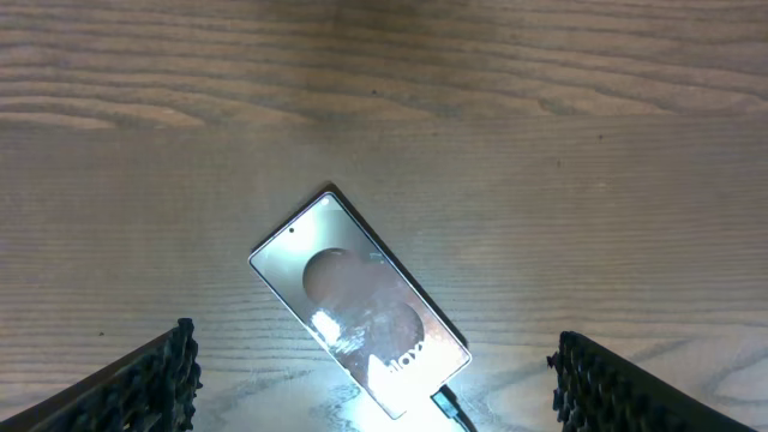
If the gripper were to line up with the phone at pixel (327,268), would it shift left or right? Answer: left
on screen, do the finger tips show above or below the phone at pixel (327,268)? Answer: below
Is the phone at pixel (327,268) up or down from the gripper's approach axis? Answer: down
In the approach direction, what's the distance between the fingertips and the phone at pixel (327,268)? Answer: 15.8 centimeters
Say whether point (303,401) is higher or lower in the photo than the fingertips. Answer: lower
